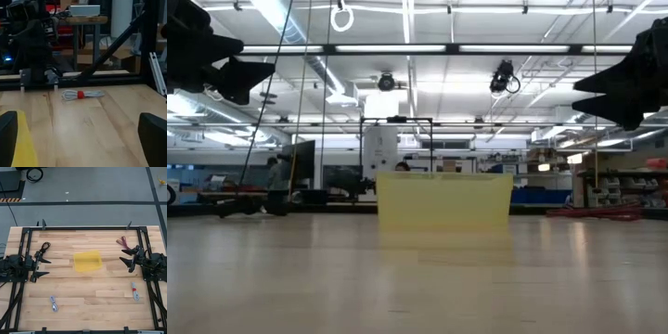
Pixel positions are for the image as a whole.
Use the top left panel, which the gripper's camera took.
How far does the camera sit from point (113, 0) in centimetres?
483.3

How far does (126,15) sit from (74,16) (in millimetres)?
3037

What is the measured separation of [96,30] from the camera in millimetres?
2319

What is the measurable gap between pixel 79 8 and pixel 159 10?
1483 mm

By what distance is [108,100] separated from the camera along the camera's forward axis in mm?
665

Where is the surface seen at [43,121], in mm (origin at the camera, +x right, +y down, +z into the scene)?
(-95, 87, 536)

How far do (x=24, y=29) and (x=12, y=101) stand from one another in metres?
0.21

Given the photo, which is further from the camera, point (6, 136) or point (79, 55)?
point (79, 55)

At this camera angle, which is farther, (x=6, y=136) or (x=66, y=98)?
(x=66, y=98)

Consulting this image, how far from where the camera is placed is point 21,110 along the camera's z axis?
0.58m

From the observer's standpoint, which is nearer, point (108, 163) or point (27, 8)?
point (108, 163)

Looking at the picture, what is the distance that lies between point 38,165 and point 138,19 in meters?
0.55

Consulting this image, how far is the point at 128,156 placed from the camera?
420mm

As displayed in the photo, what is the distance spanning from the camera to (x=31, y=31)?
543mm

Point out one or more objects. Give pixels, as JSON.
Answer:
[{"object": "white cable", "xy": [82, 94]}]

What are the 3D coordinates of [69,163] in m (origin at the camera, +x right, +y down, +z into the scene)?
(-0.024, 0.136, 0.395)

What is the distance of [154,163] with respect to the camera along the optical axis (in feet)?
0.32

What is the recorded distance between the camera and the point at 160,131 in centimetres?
9.1
